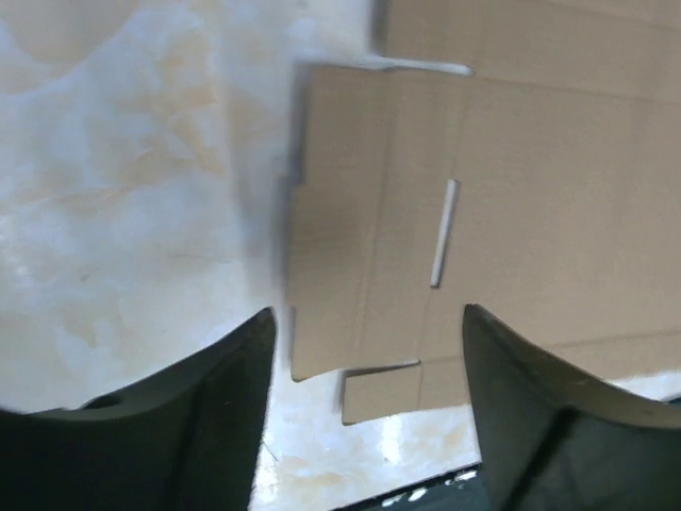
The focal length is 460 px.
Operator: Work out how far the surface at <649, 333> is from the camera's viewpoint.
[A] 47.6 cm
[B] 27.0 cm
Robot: [B] 27.0 cm
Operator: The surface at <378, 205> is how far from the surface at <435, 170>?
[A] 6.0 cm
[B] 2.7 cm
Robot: [B] 2.7 cm
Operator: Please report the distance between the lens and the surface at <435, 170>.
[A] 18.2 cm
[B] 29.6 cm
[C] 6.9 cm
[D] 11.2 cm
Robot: [A] 18.2 cm
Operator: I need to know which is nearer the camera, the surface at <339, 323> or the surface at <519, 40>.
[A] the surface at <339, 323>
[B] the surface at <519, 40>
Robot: [B] the surface at <519, 40>
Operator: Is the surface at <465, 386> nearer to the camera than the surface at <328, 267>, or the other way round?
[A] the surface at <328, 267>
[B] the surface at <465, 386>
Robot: [A] the surface at <328, 267>
